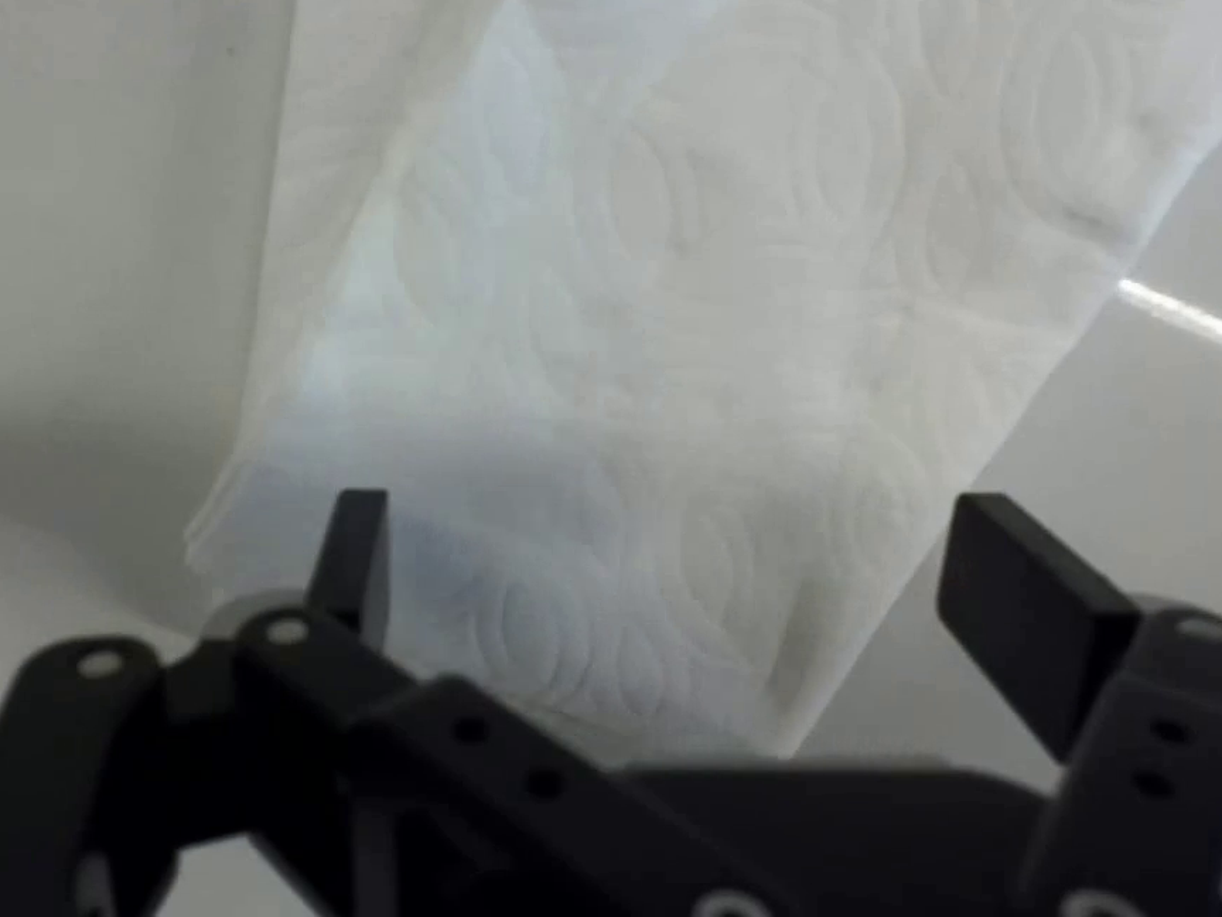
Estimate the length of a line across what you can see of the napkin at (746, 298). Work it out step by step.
Physical span: about 15.6 cm
Edge pixels: (271, 205), (1058, 360)
Span in the image = sqrt((1058 - 271)^2 + (360 - 205)^2) = 802 px
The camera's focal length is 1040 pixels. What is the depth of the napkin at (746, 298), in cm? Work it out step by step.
Depth = focal length * physical span / span in the image = 1040 * 15.6 / 802 = 20.2 cm
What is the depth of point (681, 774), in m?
0.094
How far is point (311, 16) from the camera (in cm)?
17.7
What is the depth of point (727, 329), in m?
0.200
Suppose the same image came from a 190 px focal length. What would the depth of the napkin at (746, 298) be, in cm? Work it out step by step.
Depth = focal length * physical span / span in the image = 190 * 15.6 / 802 = 3.7 cm
